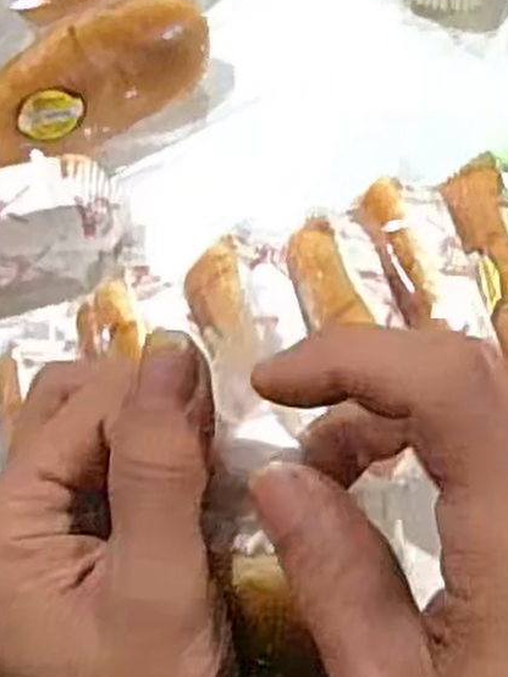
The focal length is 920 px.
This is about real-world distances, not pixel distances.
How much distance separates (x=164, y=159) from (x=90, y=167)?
55mm

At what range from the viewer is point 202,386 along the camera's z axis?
0.739ft

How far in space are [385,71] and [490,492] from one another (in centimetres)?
44.7

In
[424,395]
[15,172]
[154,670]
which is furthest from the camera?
[15,172]

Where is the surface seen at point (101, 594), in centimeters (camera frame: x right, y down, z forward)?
(-3.3, 5.6, 22.1)

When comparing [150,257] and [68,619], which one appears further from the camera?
[150,257]

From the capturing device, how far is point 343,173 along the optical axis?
1.829 ft

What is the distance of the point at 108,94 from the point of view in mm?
533

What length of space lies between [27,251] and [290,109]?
18.3cm

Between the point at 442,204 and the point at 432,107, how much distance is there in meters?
0.12

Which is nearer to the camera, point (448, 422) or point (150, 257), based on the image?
point (448, 422)

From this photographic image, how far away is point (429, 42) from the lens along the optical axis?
576 millimetres

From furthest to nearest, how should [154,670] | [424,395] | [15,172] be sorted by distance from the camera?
[15,172], [154,670], [424,395]

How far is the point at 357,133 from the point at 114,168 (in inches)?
5.93

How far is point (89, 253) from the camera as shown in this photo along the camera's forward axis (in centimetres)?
51.8

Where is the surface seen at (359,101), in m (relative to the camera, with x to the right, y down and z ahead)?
(0.067, -0.151, 0.571)

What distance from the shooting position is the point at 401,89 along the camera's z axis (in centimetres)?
57.1

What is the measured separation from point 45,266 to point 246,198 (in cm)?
12.0

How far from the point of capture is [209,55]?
577 mm

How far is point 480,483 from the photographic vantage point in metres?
0.18

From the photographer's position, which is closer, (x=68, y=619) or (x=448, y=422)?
(x=448, y=422)

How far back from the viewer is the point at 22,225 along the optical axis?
1.614 ft

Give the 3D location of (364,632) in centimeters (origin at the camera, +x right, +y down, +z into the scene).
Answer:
(2.4, 6.0, 20.1)
